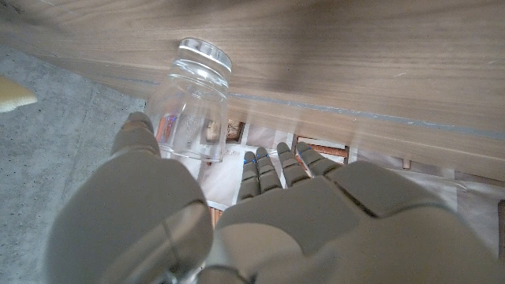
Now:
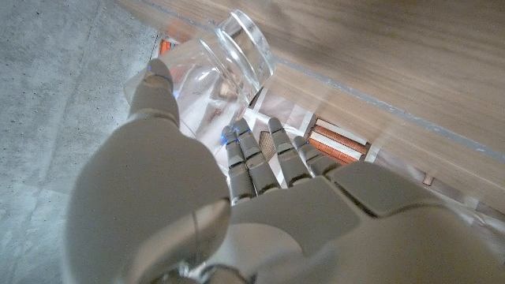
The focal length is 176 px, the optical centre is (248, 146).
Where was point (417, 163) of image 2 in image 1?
[393, 152]
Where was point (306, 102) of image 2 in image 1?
[284, 125]
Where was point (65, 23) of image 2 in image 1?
[64, 112]
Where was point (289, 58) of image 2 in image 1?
[255, 94]
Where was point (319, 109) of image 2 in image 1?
[297, 128]
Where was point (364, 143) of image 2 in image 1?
[343, 147]
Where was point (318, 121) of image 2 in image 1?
[299, 139]
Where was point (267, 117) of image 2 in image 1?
[255, 148]
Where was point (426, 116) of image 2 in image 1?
[362, 108]
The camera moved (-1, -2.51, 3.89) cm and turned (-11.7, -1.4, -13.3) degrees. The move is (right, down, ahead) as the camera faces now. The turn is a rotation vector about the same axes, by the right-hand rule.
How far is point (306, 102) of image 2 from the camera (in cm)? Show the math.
Match in image 1: (284, 125)
Lens distortion: small
Corrected for the turn = (284, 125) rotated by (11.7, 1.4, 13.3) degrees = (298, 97)
Shift in x = 298 - 306 = -8 px, too small to triangulate
Depth by eye: about 40.1 cm
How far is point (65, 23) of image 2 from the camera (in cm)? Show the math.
Match in image 1: (64, 112)
Lens distortion: small, but non-square pixels can throw off triangulation
Depth by eye: about 57.5 cm
